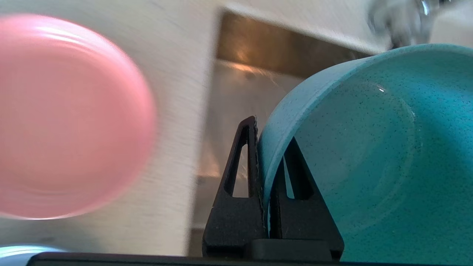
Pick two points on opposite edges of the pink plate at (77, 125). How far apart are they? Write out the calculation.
True size ≈ 20.3 cm
Edge pixels: (77, 25), (77, 215)
Size in the image = 215 − 25 = 190 px
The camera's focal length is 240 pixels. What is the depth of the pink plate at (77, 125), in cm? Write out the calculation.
Depth = focal length × true size / size in the image = 240 × 20.3 / 190 = 25.6 cm
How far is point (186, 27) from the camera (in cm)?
31.5
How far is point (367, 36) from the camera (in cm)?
41.8
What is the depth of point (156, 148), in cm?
30.1
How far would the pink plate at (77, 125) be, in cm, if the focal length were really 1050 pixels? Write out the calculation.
Depth = focal length × true size / size in the image = 1050 × 20.3 / 190 = 112.2 cm
